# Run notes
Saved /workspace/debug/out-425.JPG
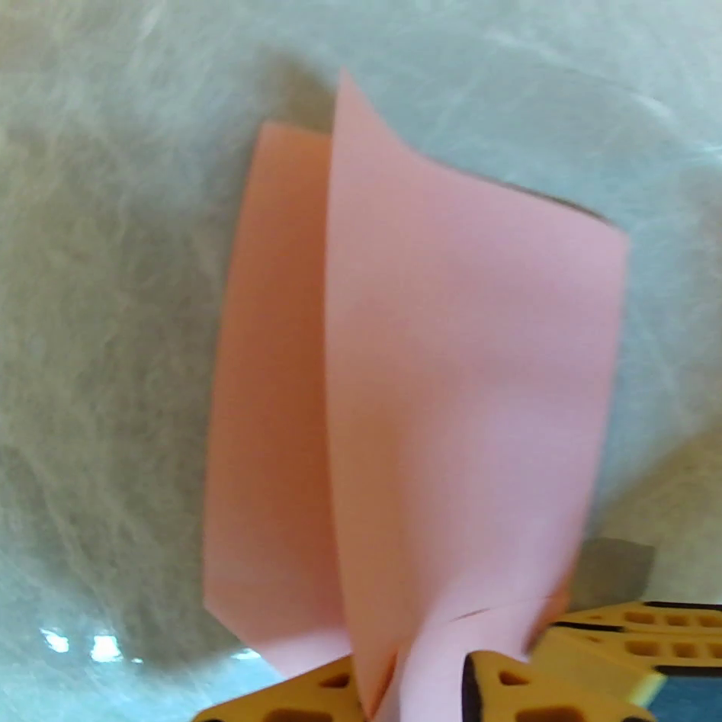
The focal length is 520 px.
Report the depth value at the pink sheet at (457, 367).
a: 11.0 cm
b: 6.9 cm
a
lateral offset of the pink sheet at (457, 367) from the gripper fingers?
1.7 cm right
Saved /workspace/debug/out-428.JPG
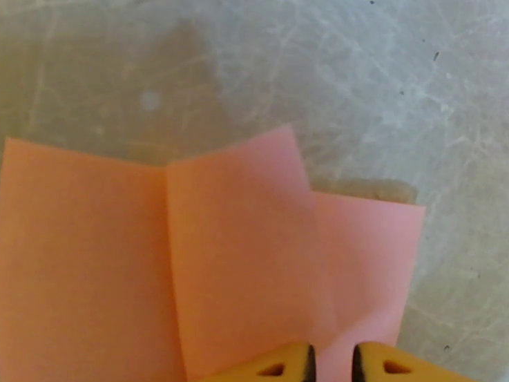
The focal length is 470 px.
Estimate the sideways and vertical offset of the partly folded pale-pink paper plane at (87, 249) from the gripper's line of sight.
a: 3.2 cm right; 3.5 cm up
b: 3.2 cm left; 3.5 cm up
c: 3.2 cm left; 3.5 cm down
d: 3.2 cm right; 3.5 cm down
b
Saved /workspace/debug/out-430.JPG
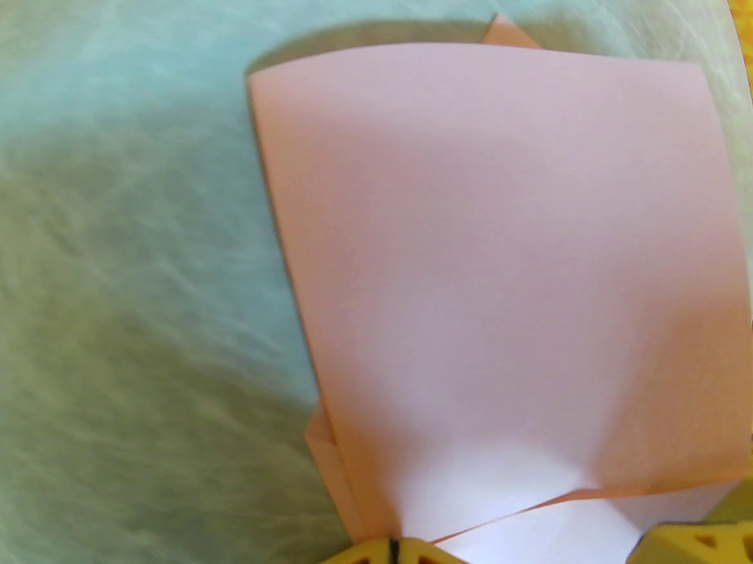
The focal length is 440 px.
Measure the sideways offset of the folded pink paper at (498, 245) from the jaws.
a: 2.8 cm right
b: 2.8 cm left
a
